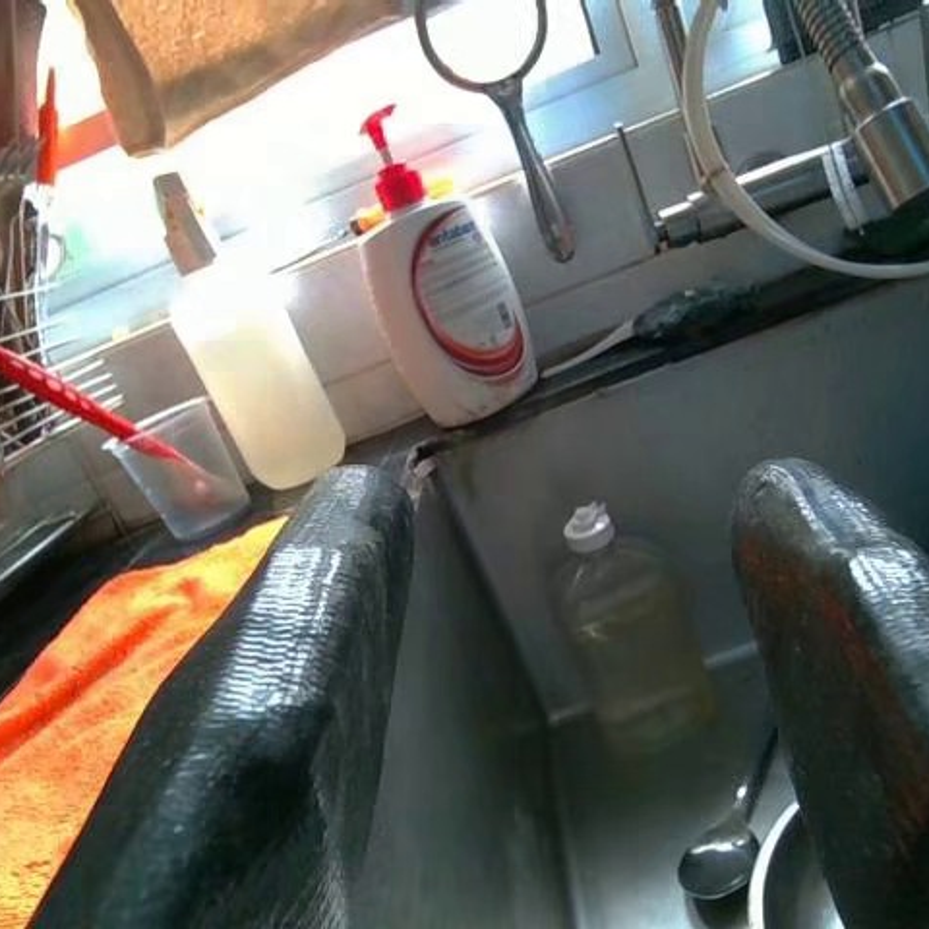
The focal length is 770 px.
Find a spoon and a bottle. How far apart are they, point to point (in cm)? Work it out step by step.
Spoon: at (726, 844), depth ≈ 40.0 cm
Bottle: at (628, 631), depth ≈ 46.9 cm
Difference across the image ≈ 10.6 cm
Depth difference = 46.9 − 40.0 = 6.9 cm
Total distance = √(difference across the image² + depth difference²) = √(10.6² + 6.9²) = 12.6 cm
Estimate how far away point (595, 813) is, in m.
0.462
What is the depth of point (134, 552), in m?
0.503
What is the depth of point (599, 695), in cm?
49.1
